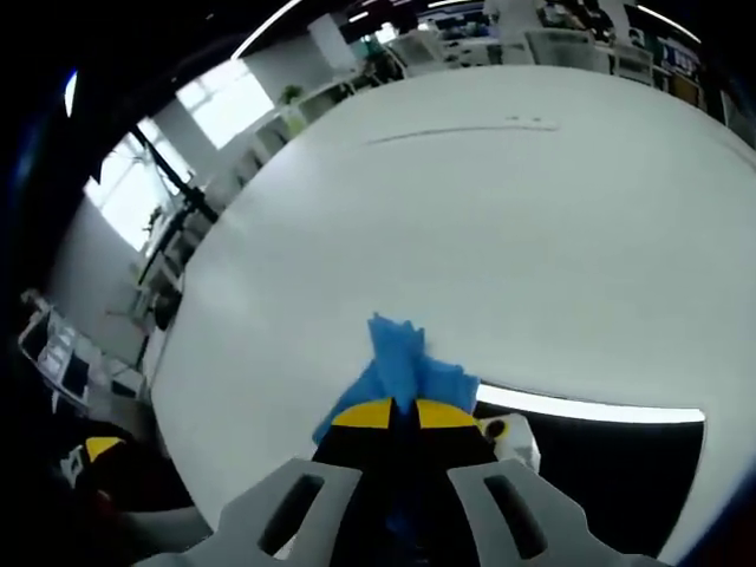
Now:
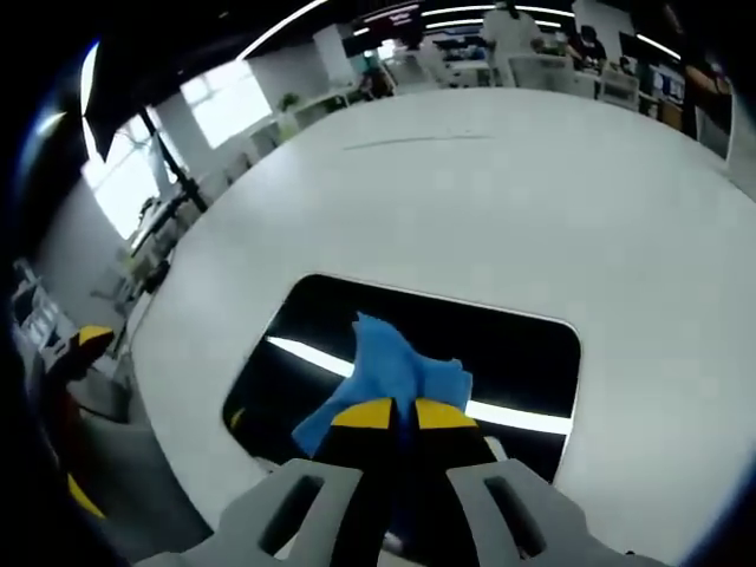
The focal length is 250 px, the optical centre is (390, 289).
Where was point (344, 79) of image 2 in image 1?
[346, 66]
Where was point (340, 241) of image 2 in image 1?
[428, 296]
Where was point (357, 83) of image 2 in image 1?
[360, 69]
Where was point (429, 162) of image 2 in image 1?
[512, 163]
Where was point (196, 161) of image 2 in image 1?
[202, 164]
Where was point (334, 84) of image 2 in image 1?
[337, 72]
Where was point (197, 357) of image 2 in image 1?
[239, 450]
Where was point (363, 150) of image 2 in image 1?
[407, 142]
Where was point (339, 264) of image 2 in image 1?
[438, 339]
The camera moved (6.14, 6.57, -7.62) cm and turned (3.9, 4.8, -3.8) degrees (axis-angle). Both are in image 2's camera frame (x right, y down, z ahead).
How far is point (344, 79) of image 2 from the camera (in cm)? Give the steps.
In image 1: (346, 66)
Lens distortion: too large to triangulate
Estimated depth ≈ 327.4 cm
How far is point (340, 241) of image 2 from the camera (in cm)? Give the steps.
In image 1: (428, 296)
Lens distortion: small
Without the rotation = (428, 296) rotated by (-3.9, -4.8, 3.8) degrees = (406, 315)
Disparity in y = 315 − 241 = 74 px
Pixels from centre = 315 − 289 = 26 px
Depth = (focal length × move down − pixels from centre × move ahead) / disparity = (250 × 6.57 − 26 × (-7.62)) / 74 = (1642.5 − (-198.12)) / 74 = 1840.62 / 74 = 24.9 cm
